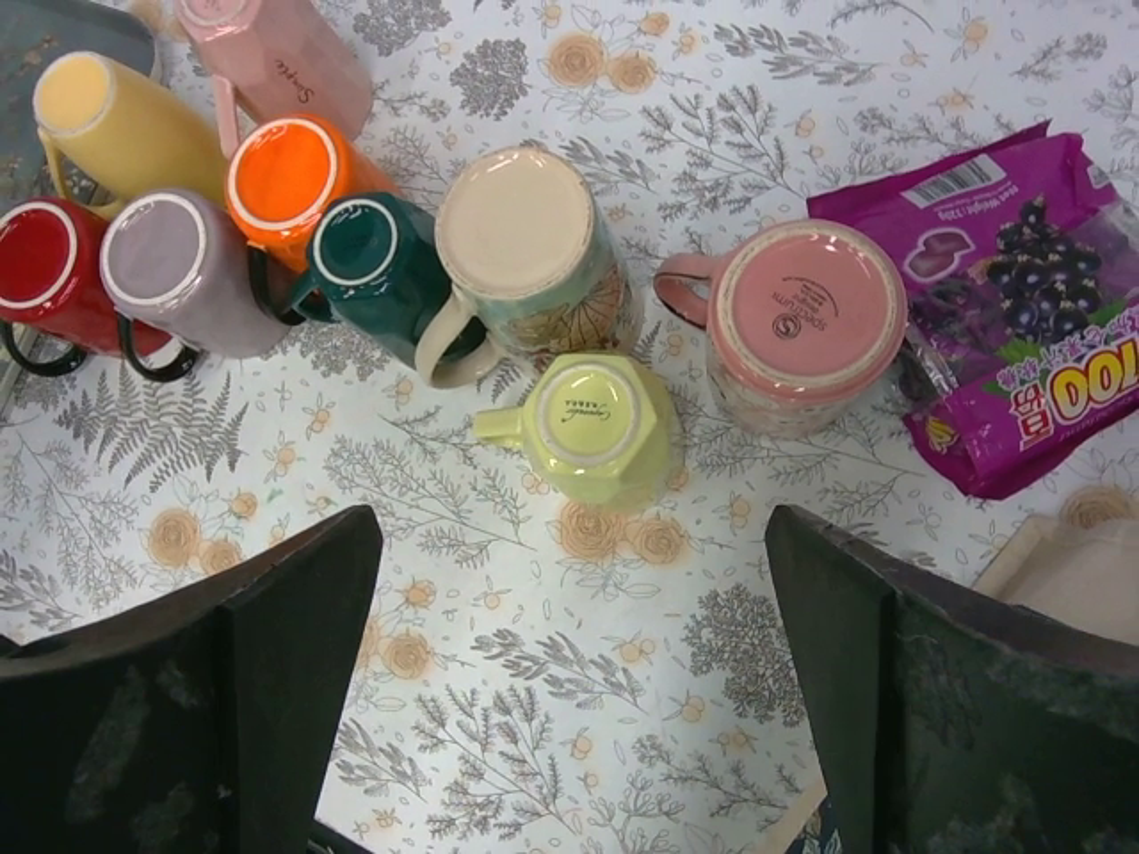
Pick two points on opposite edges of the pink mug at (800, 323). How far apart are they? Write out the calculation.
Actual span ≈ 8.4 cm
Edges: (752, 239), (846, 405)
Apparent span = √((846 − 752)² + (405 − 239)²) = 191 px
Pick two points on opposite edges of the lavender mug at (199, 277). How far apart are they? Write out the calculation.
Actual span ≈ 7.5 cm
Edges: (153, 325), (241, 234)
Apparent span = √((241 − 153)² + (325 − 234)²) = 127 px
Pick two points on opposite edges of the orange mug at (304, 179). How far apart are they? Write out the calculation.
Actual span ≈ 8.0 cm
Edges: (242, 230), (350, 143)
Apparent span = √((350 − 242)² + (230 − 143)²) = 139 px
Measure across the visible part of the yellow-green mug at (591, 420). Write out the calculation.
Actual span ≈ 6.9 cm
Edges: (550, 483), (631, 360)
Apparent span = √((631 − 550)² + (483 − 360)²) = 147 px
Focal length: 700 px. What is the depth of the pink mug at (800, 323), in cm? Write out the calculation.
Distance from the camera = focal length × actual span ÷ apparent span = 700 × 8.4 ÷ 191 = 30.8 cm
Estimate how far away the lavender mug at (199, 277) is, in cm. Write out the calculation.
Distance from the camera = focal length × actual span ÷ apparent span = 700 × 7.5 ÷ 127 = 41.3 cm
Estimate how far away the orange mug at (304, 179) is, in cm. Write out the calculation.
Distance from the camera = focal length × actual span ÷ apparent span = 700 × 8.0 ÷ 139 = 40.3 cm
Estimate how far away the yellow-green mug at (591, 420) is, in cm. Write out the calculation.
Distance from the camera = focal length × actual span ÷ apparent span = 700 × 6.9 ÷ 147 = 32.9 cm
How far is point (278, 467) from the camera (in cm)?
46.8
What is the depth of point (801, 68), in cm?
44.4
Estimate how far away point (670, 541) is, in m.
0.41
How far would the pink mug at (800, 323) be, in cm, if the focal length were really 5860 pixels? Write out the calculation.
Distance from the camera = focal length × actual span ÷ apparent span = 5860 × 8.4 ÷ 191 = 257.7 cm
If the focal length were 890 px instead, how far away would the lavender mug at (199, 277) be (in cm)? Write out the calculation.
Distance from the camera = focal length × actual span ÷ apparent span = 890 × 7.5 ÷ 127 = 52.6 cm
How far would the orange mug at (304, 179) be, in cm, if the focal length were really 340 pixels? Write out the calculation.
Distance from the camera = focal length × actual span ÷ apparent span = 340 × 8.0 ÷ 139 = 19.6 cm
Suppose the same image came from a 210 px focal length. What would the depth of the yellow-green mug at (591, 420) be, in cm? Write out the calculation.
Distance from the camera = focal length × actual span ÷ apparent span = 210 × 6.9 ÷ 147 = 9.9 cm
